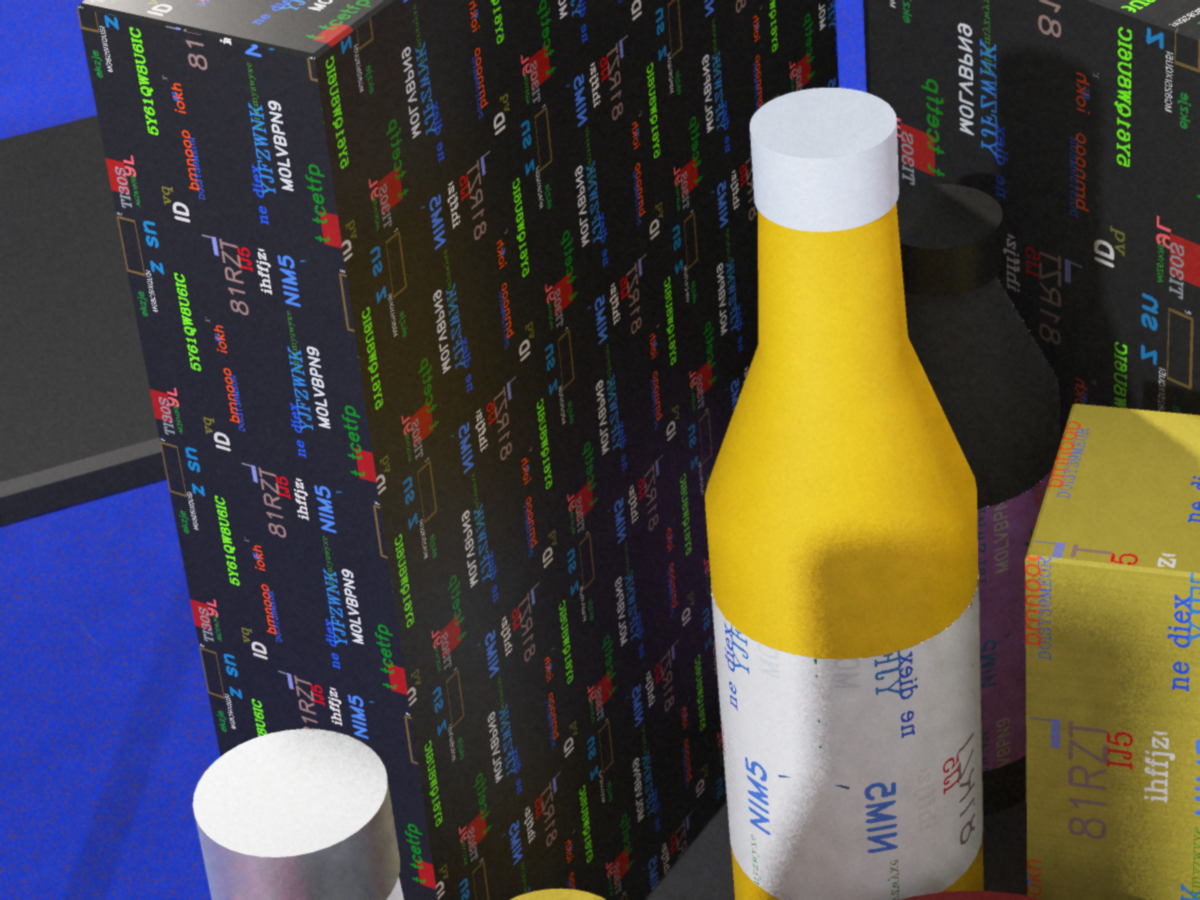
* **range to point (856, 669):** 0.694 metres
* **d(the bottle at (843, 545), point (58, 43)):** 2.741 metres
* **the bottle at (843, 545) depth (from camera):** 0.678 metres
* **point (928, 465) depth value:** 0.682 metres
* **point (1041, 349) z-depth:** 0.801 metres
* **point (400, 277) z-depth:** 0.635 metres
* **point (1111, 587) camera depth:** 0.690 metres
